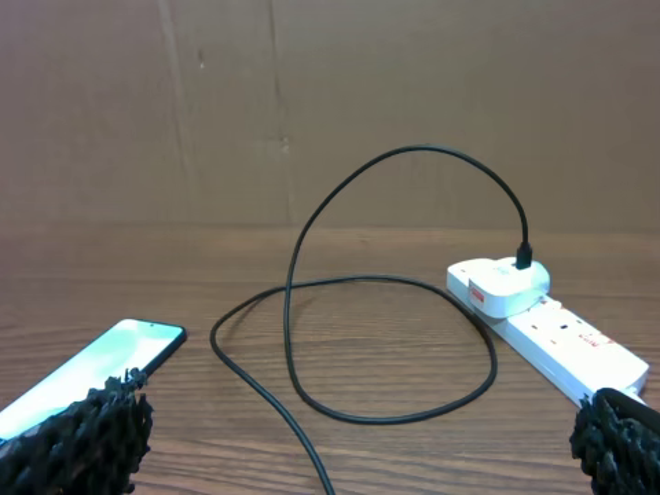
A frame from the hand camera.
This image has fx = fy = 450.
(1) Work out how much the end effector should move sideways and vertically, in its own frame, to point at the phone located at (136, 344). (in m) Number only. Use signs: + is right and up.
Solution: -0.213, -0.173
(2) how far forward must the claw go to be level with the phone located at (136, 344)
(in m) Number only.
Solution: 0.251
